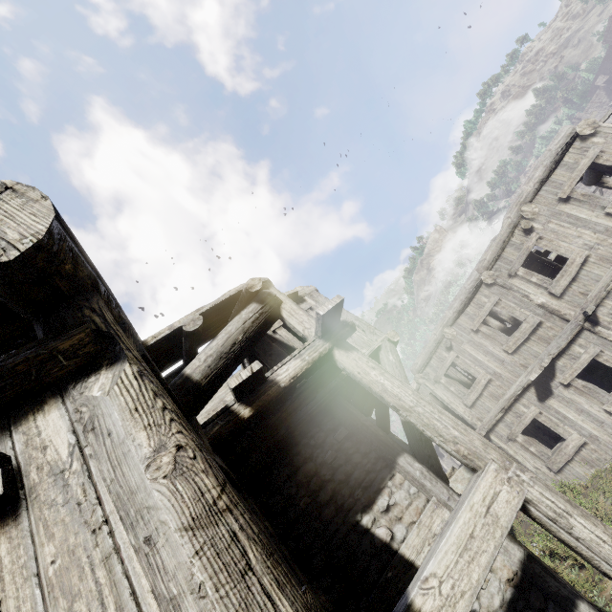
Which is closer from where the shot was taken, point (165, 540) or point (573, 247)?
point (165, 540)

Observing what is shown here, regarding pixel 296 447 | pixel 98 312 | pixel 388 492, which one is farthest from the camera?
pixel 296 447

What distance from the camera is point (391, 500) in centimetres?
518

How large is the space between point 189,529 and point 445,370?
37.4 feet

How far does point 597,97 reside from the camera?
152ft

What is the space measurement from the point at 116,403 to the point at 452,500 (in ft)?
18.7

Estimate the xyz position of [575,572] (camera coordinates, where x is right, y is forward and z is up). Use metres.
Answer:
(5.90, 6.71, -5.84)

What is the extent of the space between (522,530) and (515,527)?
24.5 inches

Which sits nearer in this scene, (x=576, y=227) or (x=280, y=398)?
(x=280, y=398)

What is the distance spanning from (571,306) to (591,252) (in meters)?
1.51

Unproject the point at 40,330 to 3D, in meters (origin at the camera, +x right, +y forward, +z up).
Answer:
(-1.67, 1.92, -0.15)

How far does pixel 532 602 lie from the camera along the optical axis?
4.31 metres

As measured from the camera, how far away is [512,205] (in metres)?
9.30

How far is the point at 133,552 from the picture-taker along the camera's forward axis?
3.72 ft

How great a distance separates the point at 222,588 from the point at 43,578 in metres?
0.67

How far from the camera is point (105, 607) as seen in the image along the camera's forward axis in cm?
103

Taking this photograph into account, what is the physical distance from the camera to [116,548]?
1.14 metres

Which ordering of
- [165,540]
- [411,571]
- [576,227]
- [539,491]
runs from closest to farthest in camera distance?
[165,540], [539,491], [411,571], [576,227]

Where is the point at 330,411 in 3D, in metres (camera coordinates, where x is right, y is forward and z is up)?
(0.50, 6.32, -2.18)

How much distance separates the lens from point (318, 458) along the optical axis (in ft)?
18.7

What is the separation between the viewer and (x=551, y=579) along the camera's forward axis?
14.5 ft

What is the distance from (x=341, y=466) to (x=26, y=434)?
5.14 metres

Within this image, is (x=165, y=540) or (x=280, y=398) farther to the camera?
(x=280, y=398)
